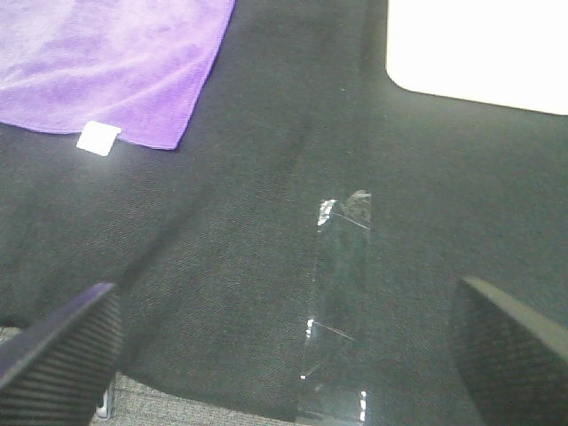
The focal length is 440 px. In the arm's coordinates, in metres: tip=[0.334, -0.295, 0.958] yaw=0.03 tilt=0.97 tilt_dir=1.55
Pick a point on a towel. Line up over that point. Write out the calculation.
Towel: at (116, 62)
Going straight down, the gripper lands at: (255, 425)
Error right in the image: about -0.152 m
Error up in the image: about 0.337 m
Image right, in the arm's axes = (cos(yaw), sin(yaw)) = (cos(0.03), sin(0.03)) = (1.000, 0.030)
Image up, in the arm's axes = (-sin(yaw), cos(yaw)) = (-0.030, 1.000)
Move = error right * image right + error up * image up = -0.152 * (1.000, 0.030) + 0.337 * (-0.030, 1.000) = (-0.162, 0.332) m
Goal = tip + move = (0.334, -0.295) + (-0.162, 0.332) = (0.172, 0.037) m
Distance to move = sqrt((-0.162)^2 + 0.332^2) = 0.369 m
Lined up to begin with (within 0.02 m)? 0.369 >= 0.02, so no
